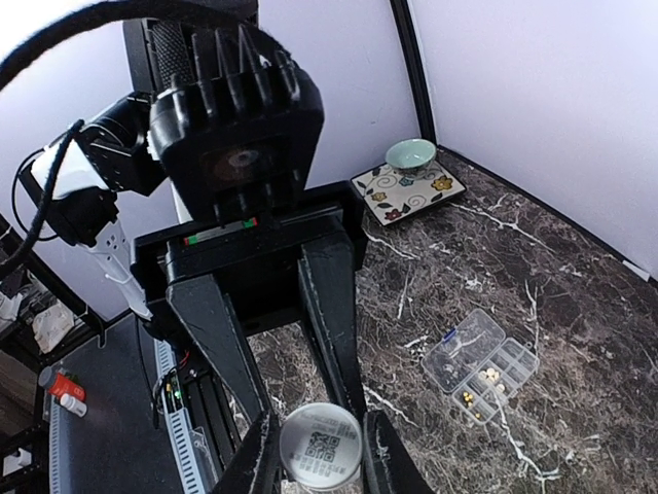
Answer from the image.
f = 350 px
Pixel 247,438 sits 7.7 centimeters from the camera.
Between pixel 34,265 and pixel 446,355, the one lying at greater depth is pixel 34,265.
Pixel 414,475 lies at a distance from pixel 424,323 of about 51.1 centimeters.
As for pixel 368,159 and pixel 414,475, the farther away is pixel 368,159.
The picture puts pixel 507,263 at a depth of 56.3 centimeters.
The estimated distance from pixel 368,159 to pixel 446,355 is 56.7 centimeters.
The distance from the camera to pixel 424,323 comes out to 54.4 centimeters.
